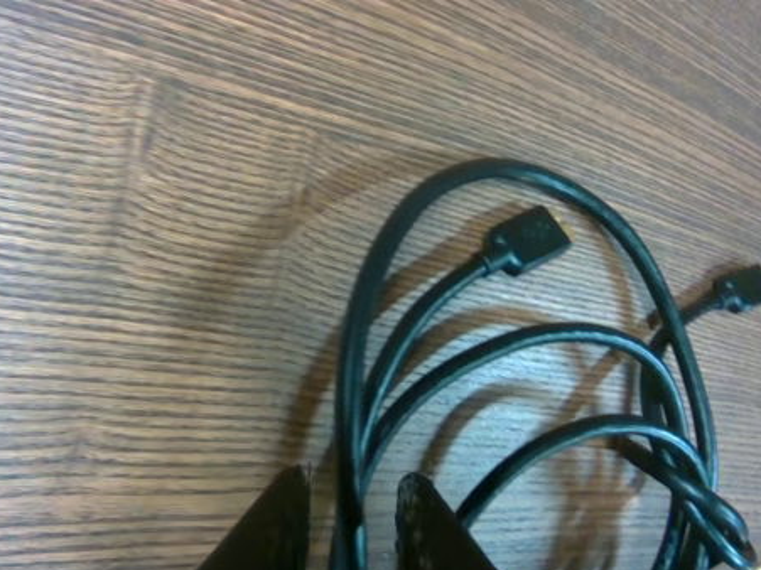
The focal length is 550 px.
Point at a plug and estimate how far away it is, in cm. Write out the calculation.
Location: (525, 241)
Opposite edges: (511, 220), (534, 265)
Apparent size = √((534 - 511)² + (265 - 220)²) = 51 px
Physical size ≈ 1.4 cm
Distance = focal length × physical size / apparent size = 550 × 1.4 / 51 = 15.1 cm
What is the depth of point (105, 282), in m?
0.111
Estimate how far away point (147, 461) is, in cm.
11.7
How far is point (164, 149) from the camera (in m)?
0.114
